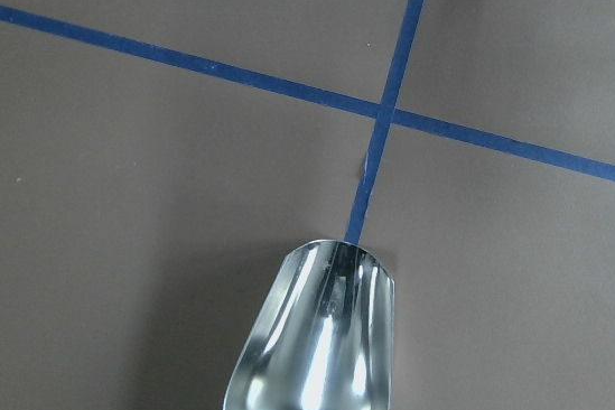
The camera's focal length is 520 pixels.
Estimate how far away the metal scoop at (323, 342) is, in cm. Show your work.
Real span ≈ 9.1 cm
Edges: (247, 342), (392, 342)
Span in pixels = 392 - 247 = 145 px
Depth = focal length * real span / span in pixels = 520 * 9.1 / 145 = 32.6 cm
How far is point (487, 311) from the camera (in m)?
0.343
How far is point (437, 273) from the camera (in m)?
0.343
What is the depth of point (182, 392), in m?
0.342
